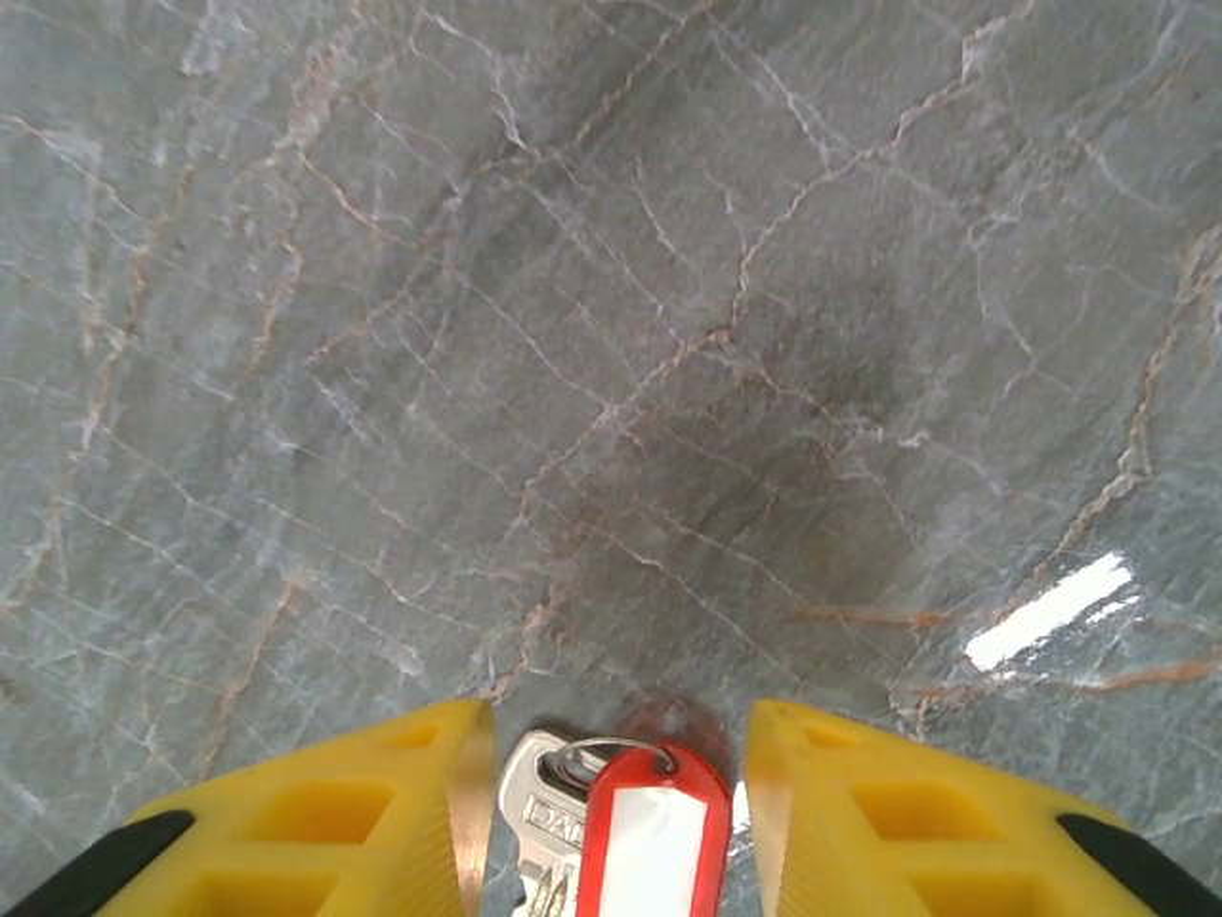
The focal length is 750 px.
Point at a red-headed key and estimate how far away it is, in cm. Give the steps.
Location: (655, 849)
Edges: (587, 830), (730, 830)
Span in pixels = 730 - 587 = 143 px
True span: about 2.2 cm
Depth = focal length * true span / span in pixels = 750 * 2.2 / 143 = 11.5 cm
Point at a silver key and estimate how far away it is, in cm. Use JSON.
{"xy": [545, 812], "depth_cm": 12.2}
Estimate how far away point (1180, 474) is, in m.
0.096
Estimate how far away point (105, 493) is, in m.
0.135
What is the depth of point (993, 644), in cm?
10.4
